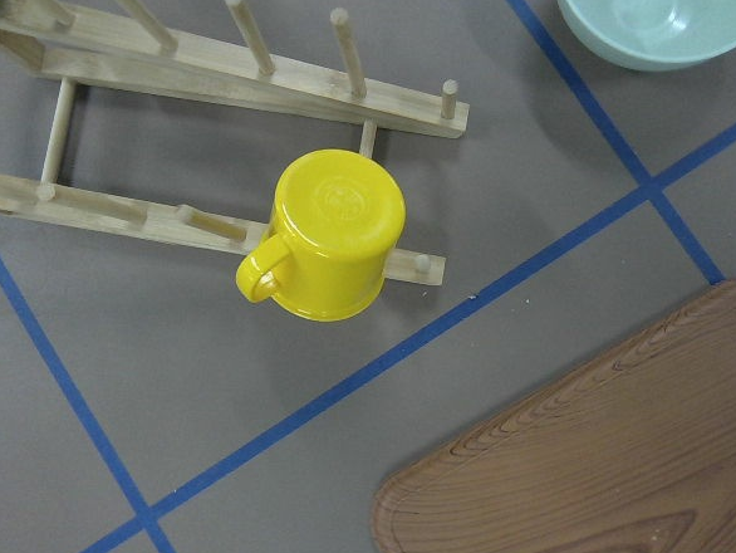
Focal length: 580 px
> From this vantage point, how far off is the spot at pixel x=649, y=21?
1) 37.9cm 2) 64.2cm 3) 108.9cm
1
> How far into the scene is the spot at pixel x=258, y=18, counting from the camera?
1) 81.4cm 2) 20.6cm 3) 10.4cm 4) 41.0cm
4
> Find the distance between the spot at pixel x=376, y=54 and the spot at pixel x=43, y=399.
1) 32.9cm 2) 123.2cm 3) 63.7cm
1
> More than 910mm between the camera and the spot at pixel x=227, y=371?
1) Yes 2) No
2
